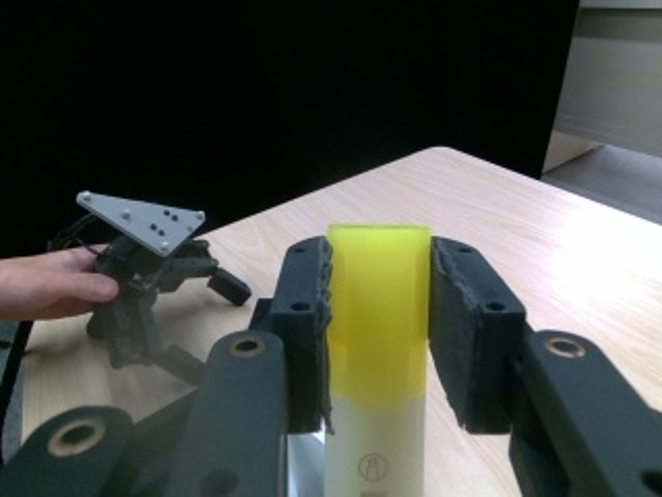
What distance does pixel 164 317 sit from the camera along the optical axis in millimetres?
447

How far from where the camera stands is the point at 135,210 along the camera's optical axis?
33.3cm

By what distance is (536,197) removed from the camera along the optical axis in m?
0.543

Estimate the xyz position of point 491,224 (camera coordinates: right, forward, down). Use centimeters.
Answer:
(18.2, 50.7, -2.7)

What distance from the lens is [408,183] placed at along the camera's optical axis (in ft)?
2.032

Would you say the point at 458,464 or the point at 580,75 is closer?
the point at 458,464

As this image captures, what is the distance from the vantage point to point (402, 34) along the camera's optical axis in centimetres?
111.4

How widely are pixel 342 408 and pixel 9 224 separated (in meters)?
1.014

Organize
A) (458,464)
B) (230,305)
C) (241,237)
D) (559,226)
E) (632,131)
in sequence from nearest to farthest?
(458,464), (230,305), (559,226), (241,237), (632,131)

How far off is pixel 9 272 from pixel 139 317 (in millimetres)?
106

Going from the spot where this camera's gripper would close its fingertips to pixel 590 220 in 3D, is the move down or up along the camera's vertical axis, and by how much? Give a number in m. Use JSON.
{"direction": "up", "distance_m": 0.037}

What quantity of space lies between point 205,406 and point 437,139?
4.364 feet

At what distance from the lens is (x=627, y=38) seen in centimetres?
148.7

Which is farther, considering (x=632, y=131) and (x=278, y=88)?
(x=632, y=131)

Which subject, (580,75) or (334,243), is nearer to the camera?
(334,243)

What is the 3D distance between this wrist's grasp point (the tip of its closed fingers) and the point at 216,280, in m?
0.336

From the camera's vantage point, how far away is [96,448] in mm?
54

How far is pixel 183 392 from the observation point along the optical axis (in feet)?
1.191

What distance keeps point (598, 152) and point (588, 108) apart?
47.8 centimetres

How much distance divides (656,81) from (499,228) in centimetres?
143.6

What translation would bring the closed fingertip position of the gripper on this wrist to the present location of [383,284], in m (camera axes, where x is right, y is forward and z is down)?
(0.001, -0.016, 0.001)

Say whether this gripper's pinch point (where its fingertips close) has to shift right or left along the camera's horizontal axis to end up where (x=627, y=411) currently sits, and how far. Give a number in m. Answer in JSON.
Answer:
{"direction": "right", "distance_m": 0.026}

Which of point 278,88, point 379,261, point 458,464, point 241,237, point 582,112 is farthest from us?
point 582,112

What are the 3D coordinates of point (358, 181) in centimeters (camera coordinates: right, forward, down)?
(4.1, 64.9, -9.7)

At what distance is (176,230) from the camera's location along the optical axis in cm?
34.7

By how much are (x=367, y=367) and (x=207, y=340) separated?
338 millimetres

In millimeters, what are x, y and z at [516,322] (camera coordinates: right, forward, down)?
(30, 72, 12)
